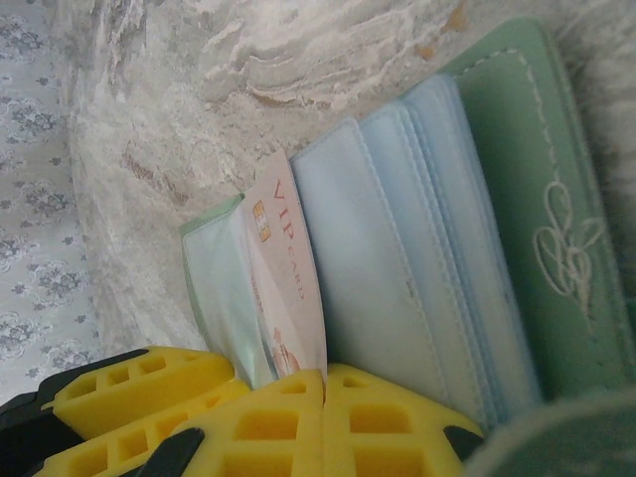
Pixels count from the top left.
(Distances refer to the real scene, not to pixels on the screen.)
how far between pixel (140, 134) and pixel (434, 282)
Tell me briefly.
21.7cm or so.
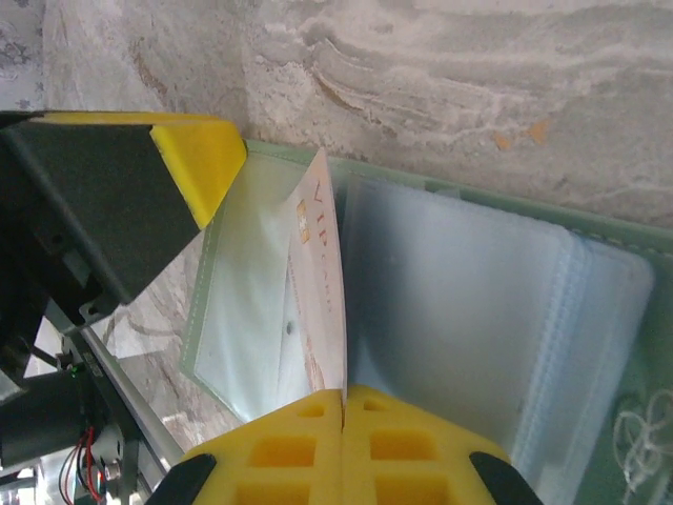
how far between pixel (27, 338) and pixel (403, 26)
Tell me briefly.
13.7cm or so.
